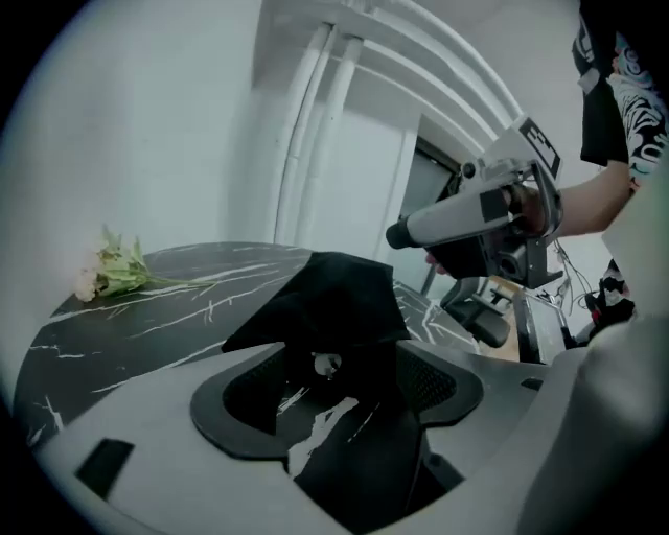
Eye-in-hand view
the surface at (415, 137) z-depth (millimeters)	867
the surface at (454, 162) or the surface at (299, 173) nearer camera	surface at (299, 173)
deeper object, the surface at (411, 176) vs the surface at (283, 283)	surface at (411, 176)
the surface at (386, 153) range from camera (millimeters)	876
line length the surface at (454, 162) to the surface at (386, 153) (millimeters)	1016
the surface at (253, 245) depth from viewpoint (millimeters)	514
